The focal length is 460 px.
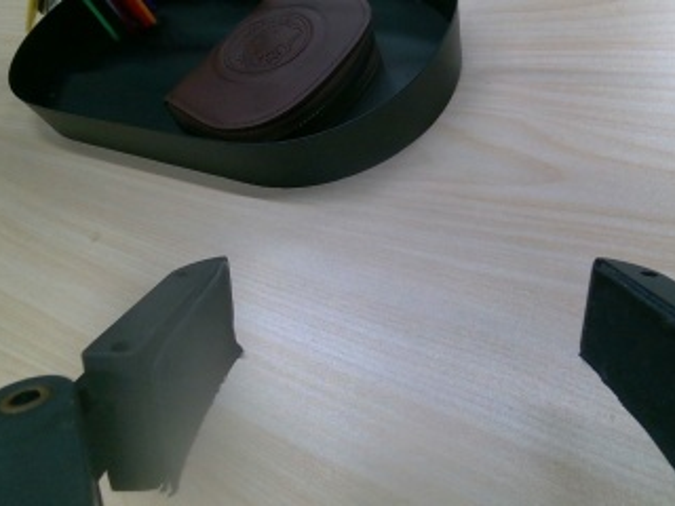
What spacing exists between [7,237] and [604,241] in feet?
0.97

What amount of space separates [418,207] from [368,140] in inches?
1.43

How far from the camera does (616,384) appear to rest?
0.09 metres

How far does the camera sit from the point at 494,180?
7.34 inches

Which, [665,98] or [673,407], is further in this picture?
[665,98]

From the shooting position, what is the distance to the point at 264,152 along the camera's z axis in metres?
0.20

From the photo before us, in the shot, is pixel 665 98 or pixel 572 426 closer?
pixel 572 426

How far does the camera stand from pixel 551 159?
18.3cm

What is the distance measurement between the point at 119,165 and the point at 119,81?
0.09m

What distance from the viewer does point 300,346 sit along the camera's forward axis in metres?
0.17

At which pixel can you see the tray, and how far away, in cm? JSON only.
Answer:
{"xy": [268, 163], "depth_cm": 20.4}

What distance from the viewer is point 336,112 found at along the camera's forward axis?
0.22 meters

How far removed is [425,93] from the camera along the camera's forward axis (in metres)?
0.20

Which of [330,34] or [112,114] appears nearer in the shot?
[330,34]

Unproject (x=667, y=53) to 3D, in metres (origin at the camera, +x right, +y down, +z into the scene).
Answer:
(0.146, -0.089, 0.192)

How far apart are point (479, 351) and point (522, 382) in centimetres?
1.7

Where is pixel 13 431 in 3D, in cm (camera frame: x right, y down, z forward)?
(-3.9, 2.2, 5.8)

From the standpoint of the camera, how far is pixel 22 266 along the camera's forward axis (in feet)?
0.81
